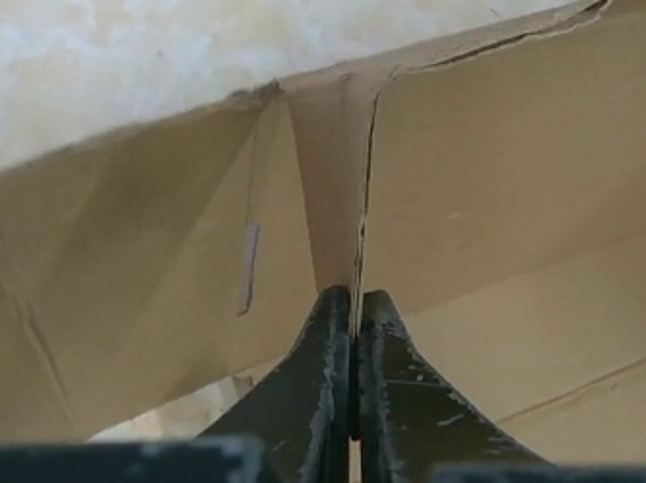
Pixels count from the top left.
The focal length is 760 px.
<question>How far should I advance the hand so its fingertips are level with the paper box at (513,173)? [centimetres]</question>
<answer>approximately 10.3 cm</answer>
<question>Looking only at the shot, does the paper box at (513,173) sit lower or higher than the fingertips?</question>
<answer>higher</answer>
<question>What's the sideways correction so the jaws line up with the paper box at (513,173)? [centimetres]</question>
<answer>right 5.2 cm</answer>
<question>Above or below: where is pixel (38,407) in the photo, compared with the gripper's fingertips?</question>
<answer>below</answer>
